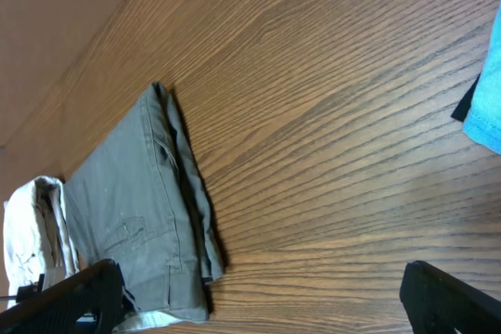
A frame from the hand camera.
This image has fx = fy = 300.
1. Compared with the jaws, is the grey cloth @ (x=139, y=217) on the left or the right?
left
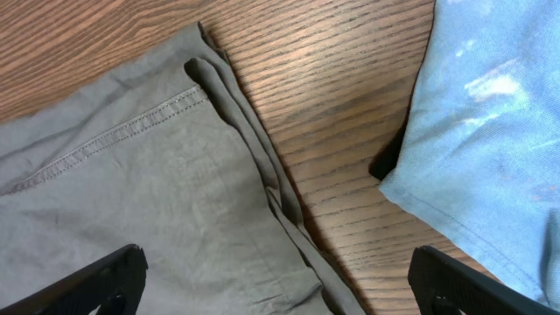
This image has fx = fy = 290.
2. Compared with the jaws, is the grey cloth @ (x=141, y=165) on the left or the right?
left
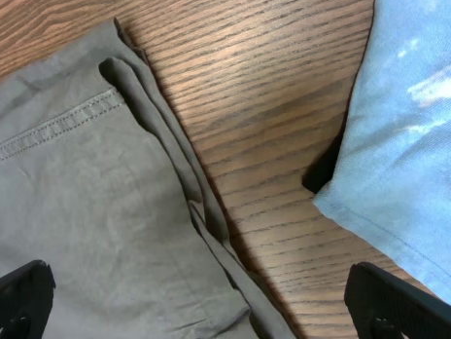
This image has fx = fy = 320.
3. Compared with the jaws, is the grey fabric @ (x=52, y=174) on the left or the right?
left
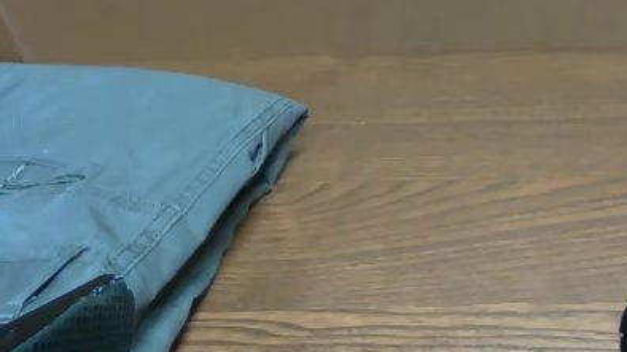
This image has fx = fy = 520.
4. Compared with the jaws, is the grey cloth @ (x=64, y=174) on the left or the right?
left
